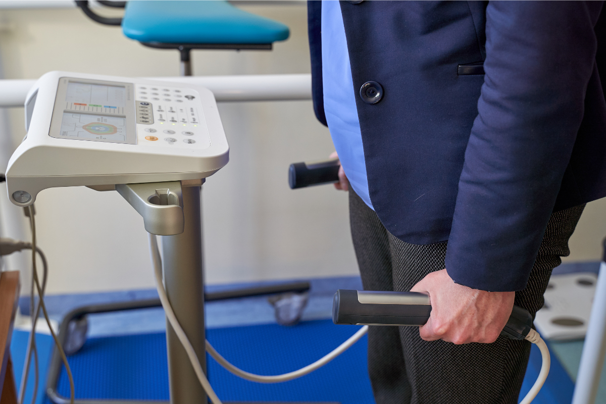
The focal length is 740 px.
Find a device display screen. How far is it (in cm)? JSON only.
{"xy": [94, 111], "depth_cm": 94.7}
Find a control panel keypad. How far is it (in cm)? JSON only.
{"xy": [170, 118], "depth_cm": 96.5}
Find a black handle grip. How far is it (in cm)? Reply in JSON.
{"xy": [405, 310], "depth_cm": 89.0}
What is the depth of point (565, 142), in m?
0.81
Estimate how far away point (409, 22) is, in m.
0.88
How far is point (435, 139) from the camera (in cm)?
89.7
